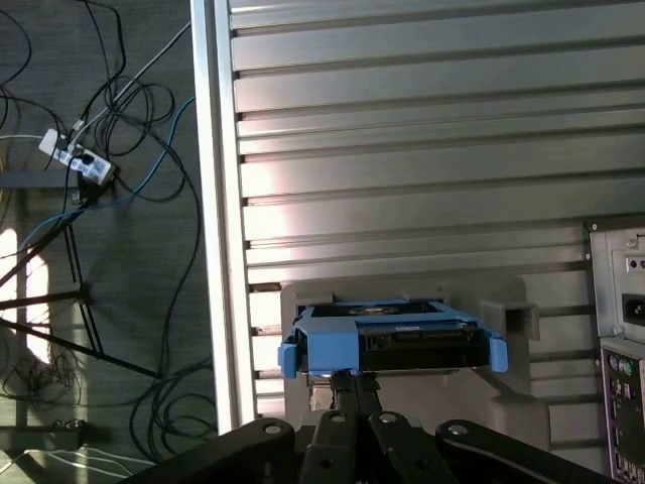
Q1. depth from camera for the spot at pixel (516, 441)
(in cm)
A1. 10.3

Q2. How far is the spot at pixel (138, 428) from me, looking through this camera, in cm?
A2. 122.3

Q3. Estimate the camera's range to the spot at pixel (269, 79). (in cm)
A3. 36.9

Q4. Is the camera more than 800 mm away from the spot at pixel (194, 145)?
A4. yes

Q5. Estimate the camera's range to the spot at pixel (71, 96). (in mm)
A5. 1239

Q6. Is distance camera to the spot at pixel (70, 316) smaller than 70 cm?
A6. no

